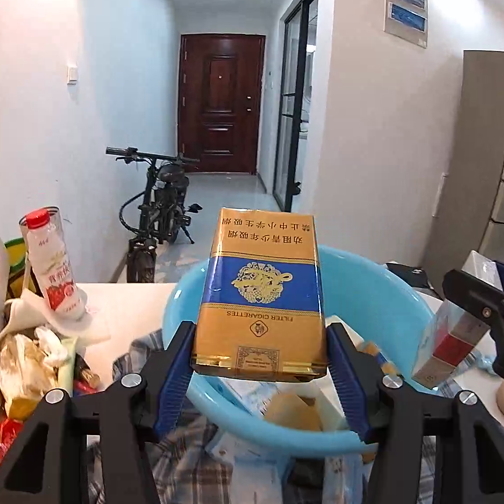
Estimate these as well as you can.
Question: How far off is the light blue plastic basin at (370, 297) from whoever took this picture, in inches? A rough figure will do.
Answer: 14

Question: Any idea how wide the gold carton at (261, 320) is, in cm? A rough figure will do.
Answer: 5

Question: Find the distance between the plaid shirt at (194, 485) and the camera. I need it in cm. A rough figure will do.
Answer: 20

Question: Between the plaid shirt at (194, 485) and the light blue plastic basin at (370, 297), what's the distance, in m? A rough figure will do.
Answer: 0.33

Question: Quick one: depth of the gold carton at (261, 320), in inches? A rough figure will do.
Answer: 4

